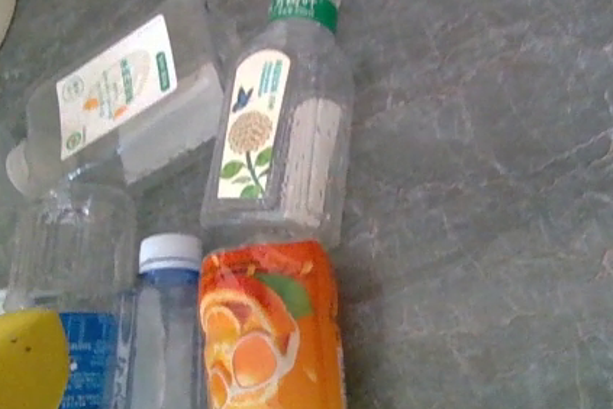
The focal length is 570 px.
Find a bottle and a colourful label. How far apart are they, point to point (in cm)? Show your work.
Bottle: at (274, 192), depth ≈ 25.4 cm
Colourful label: at (268, 298), depth ≈ 23.4 cm
Gap across the image ≈ 4.1 cm
Depth gap = 25.4 - 23.4 = 2.0 cm
Straight-line distance = √(gap across the image² + depth gap²) = √(4.1² + 2.0²) = 4.6 cm
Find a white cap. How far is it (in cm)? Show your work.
Position in the image: (164, 251)
Edge pixels: (139, 253), (200, 253)
Size in pixels = 200 - 139 = 61 px
Physical size ≈ 3.0 cm
Depth = focal length · physical size / size in pixels = 570 · 3.0 / 61 = 28.0 cm
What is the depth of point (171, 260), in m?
0.286
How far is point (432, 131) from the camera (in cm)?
29.8
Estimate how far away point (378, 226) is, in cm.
28.9
